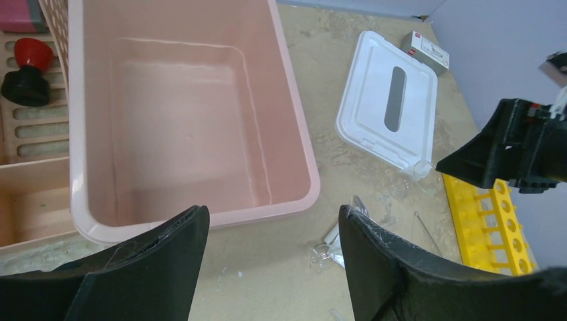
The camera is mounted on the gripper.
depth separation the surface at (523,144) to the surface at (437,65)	14.0 in
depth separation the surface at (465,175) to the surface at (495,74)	11.9 in
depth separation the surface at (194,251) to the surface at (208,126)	11.6 in
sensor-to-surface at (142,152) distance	14.8 in
